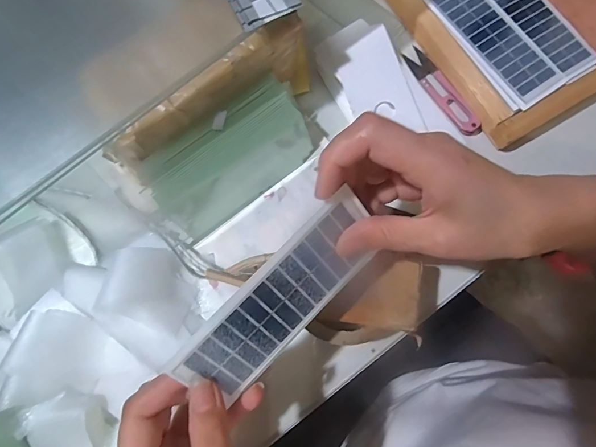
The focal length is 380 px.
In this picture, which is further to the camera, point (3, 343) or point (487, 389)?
point (487, 389)

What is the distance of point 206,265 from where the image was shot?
31.9cm

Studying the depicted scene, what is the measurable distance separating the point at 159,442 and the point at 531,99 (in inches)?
15.12

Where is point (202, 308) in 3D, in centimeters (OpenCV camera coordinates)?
(-8.0, 7.1, 31.7)

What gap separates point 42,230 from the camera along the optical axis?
1.053 feet

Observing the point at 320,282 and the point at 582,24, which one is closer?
the point at 320,282

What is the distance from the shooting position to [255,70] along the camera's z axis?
300 millimetres

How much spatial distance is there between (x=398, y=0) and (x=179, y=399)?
15.69 inches

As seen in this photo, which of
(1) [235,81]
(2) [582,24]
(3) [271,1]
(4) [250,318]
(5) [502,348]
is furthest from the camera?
(5) [502,348]

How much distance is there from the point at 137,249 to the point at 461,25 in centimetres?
35.4

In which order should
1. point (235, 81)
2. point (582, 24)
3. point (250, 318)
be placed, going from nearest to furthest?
point (250, 318) < point (235, 81) < point (582, 24)

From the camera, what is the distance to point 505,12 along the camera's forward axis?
35.1cm

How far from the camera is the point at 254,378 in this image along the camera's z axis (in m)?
0.22

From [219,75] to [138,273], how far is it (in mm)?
167

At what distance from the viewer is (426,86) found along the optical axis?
0.36 meters

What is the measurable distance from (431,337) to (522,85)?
336 millimetres

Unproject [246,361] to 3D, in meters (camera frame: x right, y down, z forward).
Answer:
(-0.030, 0.080, 0.219)

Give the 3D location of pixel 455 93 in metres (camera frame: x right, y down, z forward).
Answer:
(0.149, -0.124, 0.355)

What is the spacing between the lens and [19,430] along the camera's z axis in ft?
0.90

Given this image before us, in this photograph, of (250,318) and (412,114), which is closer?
(250,318)

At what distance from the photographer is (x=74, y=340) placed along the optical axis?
0.948 ft

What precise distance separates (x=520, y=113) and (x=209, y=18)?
0.893 feet

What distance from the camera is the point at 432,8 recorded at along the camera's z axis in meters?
0.35
